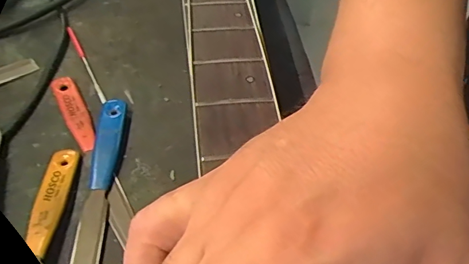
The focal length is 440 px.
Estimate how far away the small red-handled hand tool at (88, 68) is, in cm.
37.6
